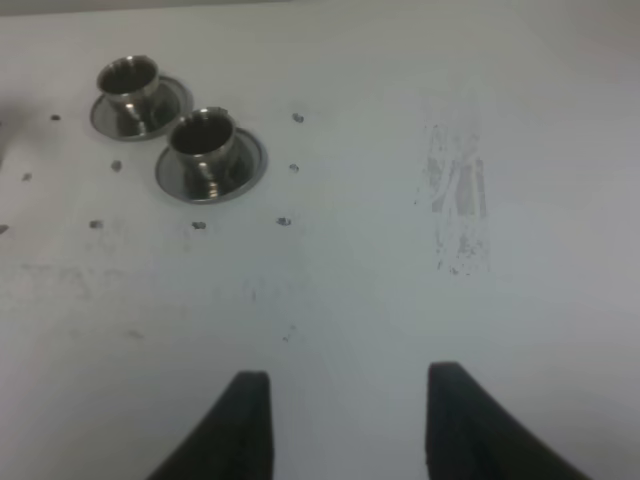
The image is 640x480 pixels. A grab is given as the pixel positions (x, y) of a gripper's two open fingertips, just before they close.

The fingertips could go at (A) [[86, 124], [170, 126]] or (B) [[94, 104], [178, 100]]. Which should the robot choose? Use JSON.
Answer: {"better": "B", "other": "slips"}

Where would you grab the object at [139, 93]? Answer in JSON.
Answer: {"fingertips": [[96, 114], [179, 87]]}

